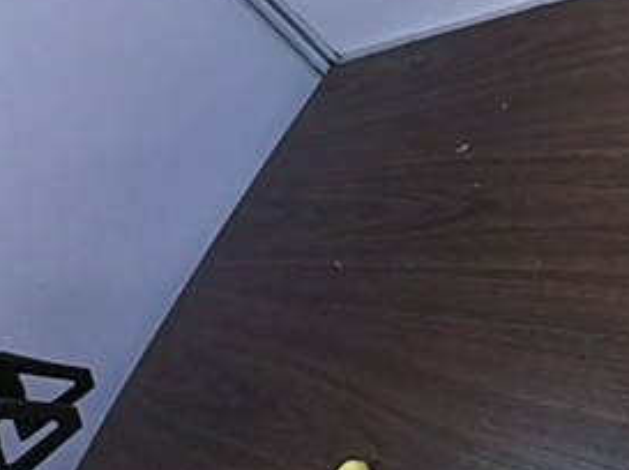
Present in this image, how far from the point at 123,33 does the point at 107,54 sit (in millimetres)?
34

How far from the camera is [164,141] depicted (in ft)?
3.037

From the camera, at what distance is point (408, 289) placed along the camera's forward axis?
1.829 feet

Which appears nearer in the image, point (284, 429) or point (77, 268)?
point (284, 429)

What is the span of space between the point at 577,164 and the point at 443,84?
24.4 cm

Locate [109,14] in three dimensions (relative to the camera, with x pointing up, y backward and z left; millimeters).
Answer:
(253, -890, 251)

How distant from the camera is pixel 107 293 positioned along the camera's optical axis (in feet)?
2.893

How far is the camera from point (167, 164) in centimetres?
92.7

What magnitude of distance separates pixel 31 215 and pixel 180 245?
18.5 cm

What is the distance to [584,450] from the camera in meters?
0.362

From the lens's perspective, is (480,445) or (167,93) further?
(167,93)

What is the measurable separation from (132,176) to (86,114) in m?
0.090

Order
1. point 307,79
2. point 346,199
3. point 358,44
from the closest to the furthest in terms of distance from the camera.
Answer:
point 346,199
point 358,44
point 307,79

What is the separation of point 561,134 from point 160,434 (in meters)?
0.445

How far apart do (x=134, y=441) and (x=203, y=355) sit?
4.44 inches

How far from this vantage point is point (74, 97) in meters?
0.868

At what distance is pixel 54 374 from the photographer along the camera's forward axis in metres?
0.568

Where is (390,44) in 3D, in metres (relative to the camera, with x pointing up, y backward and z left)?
(0.222, -0.897, -0.087)

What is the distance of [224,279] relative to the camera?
0.811 m

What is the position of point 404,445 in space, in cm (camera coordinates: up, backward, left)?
(-12.8, -46.2, -5.1)

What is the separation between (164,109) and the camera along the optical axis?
0.928 metres

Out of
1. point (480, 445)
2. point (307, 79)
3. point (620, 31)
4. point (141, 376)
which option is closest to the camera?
point (480, 445)

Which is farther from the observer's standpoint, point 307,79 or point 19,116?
point 307,79
